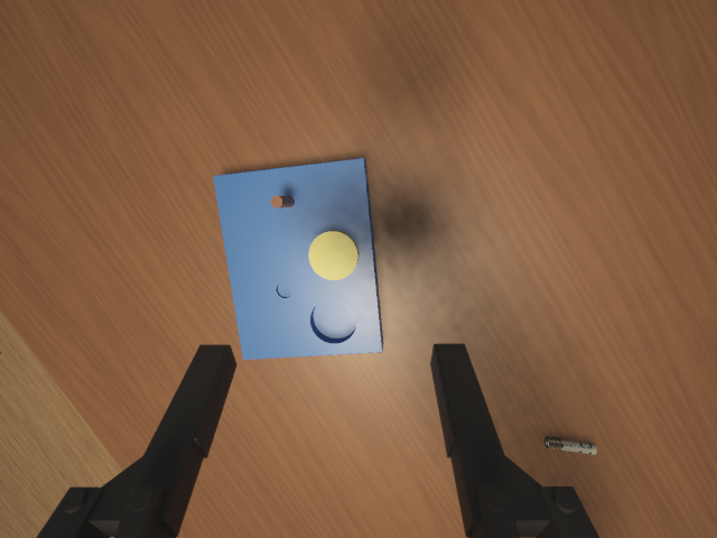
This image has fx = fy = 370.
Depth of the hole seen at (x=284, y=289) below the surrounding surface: 4 millimetres
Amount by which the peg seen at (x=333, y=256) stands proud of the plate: 9 millimetres
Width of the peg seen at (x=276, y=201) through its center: 10 millimetres
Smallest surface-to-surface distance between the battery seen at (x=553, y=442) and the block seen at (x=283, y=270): 181 millimetres
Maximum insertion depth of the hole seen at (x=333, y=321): 13 millimetres
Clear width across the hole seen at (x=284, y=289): 15 millimetres
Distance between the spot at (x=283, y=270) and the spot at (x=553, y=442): 302 millimetres
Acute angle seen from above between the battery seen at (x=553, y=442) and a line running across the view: 5 degrees
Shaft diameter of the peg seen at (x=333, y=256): 43 millimetres
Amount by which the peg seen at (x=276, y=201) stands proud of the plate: 35 millimetres
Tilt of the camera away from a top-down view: 12 degrees
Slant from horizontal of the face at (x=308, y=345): 0 degrees
